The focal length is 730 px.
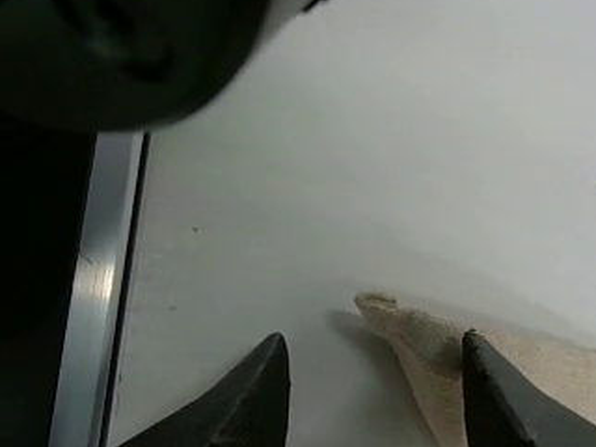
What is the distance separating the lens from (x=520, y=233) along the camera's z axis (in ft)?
0.642

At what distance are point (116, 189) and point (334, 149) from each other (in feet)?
0.173

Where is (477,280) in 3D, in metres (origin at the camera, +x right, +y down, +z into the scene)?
(0.047, 0.015, 0.187)

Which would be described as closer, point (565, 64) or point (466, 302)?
point (466, 302)

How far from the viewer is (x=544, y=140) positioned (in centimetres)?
20.8

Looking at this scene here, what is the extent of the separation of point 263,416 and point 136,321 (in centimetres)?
4.7

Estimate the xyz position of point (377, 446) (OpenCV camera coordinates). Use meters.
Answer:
(0.018, 0.051, 0.164)

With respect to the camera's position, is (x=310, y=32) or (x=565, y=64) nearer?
(x=310, y=32)

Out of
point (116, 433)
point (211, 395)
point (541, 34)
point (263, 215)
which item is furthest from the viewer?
point (541, 34)

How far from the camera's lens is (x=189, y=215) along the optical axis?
0.159 meters

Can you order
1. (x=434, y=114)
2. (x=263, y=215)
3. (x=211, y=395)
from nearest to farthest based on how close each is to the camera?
(x=211, y=395) → (x=263, y=215) → (x=434, y=114)

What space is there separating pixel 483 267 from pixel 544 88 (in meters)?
0.063

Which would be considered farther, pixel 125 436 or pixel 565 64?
pixel 565 64

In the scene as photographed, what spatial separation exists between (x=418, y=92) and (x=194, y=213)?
0.071 meters

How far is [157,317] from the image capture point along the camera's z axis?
15.1cm

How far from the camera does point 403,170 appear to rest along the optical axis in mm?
185

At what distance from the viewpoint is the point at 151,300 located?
0.498 ft

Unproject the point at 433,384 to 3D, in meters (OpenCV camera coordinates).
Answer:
(0.032, 0.038, 0.167)

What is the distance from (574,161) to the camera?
211mm

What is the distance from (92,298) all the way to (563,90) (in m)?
0.149

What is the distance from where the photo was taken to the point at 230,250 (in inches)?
6.33

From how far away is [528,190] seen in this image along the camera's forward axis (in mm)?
201
